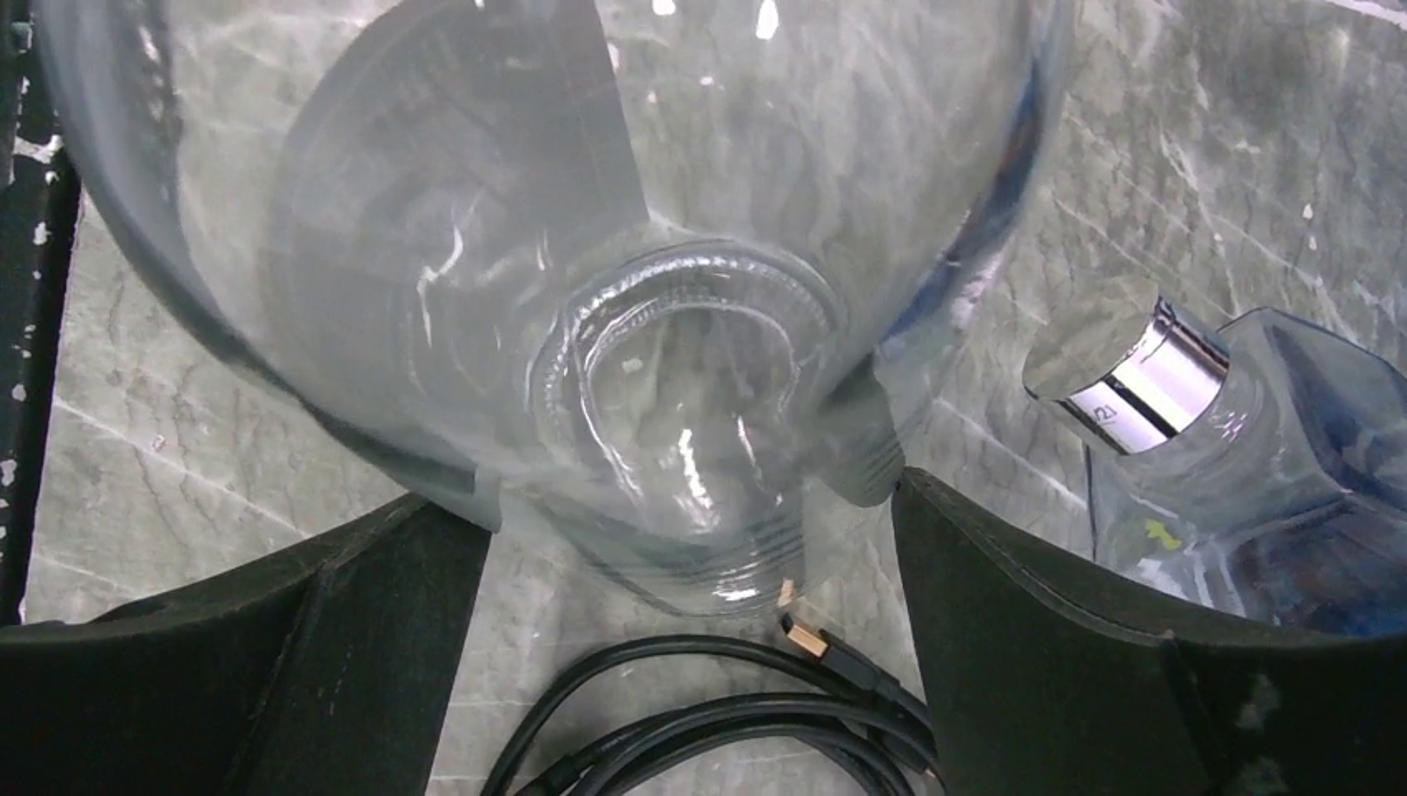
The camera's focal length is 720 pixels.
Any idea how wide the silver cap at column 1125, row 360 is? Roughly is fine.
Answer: 35 millimeters
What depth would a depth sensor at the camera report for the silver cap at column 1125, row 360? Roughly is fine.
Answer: 138 millimeters
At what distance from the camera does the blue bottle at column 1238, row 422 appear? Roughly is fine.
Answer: 144 millimeters
